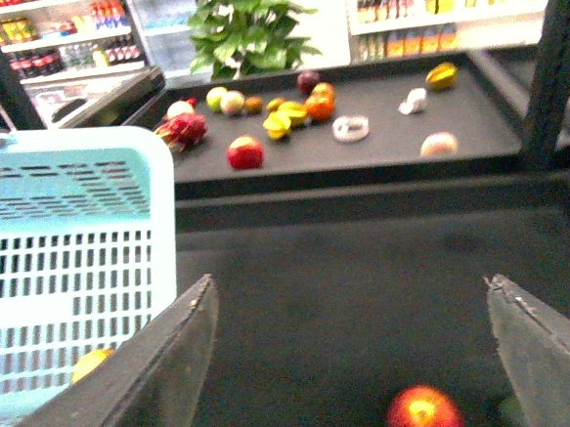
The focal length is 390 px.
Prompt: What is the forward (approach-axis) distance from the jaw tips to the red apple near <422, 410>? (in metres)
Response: 0.171

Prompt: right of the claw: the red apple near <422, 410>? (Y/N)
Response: Y

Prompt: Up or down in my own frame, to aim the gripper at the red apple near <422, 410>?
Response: down

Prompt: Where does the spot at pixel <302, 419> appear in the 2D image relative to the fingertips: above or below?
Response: below

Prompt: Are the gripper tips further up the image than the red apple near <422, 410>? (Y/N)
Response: Y

